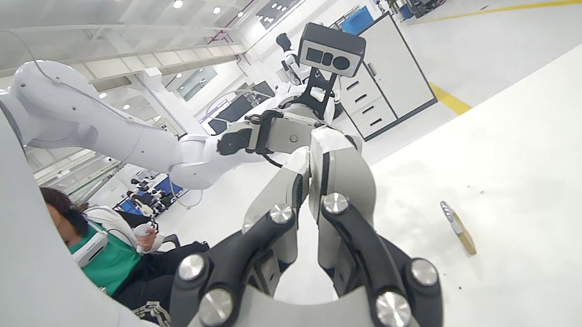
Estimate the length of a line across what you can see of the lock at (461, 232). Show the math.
Actual size: about 6.9 cm
Edges: (441, 201), (475, 254)
Size in pixels = sqrt((475 - 441)^2 + (254 - 201)^2) = 63 px
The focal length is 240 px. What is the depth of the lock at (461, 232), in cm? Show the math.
Distance from the camera = focal length * actual size / size in pixels = 240 * 6.9 / 63 = 26.3 cm
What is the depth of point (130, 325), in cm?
33.7
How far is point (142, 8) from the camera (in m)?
4.11
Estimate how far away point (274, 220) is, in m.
0.08
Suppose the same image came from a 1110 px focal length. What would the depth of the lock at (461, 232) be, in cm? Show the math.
Distance from the camera = focal length * actual size / size in pixels = 1110 * 6.9 / 63 = 121.6 cm
